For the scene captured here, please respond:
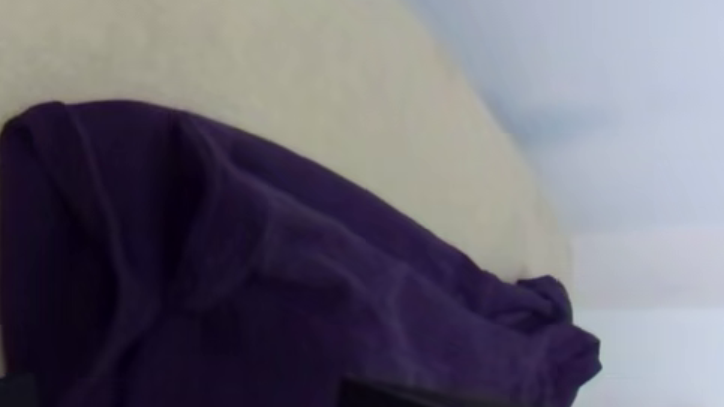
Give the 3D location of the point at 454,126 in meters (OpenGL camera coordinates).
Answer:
(0.081, 0.065, -0.433)

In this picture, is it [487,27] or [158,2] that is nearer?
[158,2]

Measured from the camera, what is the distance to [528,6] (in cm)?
54.6

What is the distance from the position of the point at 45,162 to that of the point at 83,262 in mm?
33

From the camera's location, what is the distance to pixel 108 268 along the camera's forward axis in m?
0.14

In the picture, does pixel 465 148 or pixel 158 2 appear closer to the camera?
pixel 158 2

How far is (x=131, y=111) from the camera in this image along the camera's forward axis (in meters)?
0.15

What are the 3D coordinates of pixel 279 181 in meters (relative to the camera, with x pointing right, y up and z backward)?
(-0.035, 0.009, -0.218)

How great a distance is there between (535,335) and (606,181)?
61.8 centimetres

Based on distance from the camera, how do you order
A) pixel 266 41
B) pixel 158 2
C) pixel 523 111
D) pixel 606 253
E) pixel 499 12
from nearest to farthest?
1. pixel 158 2
2. pixel 266 41
3. pixel 499 12
4. pixel 523 111
5. pixel 606 253

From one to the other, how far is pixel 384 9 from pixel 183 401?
299 mm

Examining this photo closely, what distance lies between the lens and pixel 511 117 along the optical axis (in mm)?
769

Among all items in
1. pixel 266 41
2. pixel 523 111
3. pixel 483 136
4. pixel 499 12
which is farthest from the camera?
pixel 523 111

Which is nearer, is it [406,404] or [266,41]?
[406,404]

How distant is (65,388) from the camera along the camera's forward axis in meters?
0.12

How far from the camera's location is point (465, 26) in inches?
23.21

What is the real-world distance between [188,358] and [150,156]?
0.223 ft

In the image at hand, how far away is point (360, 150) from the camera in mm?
296

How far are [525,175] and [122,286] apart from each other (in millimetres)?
569

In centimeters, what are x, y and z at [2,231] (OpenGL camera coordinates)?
(-10.3, -0.6, -12.3)

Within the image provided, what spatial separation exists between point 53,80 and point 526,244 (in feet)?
1.82

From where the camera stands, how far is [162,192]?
15.7 centimetres

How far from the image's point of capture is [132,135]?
0.15 m
